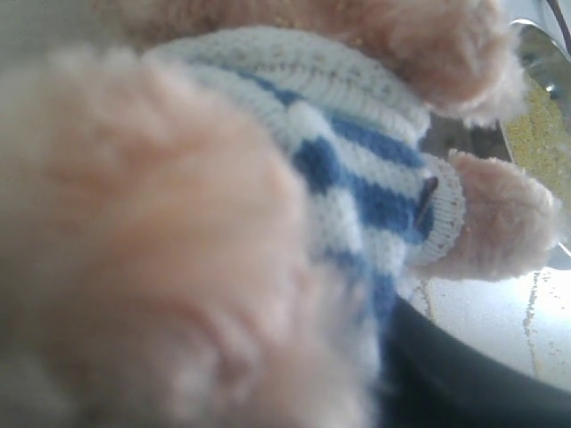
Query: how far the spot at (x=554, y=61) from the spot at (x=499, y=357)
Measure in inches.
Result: ~7.3in
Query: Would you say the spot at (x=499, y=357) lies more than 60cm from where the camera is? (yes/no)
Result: no
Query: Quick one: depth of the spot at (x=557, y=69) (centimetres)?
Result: I'd say 28.0cm.
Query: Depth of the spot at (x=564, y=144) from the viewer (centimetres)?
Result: 28.5cm or so.
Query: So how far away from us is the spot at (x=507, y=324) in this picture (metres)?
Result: It's 0.281m away.
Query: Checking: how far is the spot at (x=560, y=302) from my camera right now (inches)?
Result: The spot at (x=560, y=302) sits about 13.0in away.
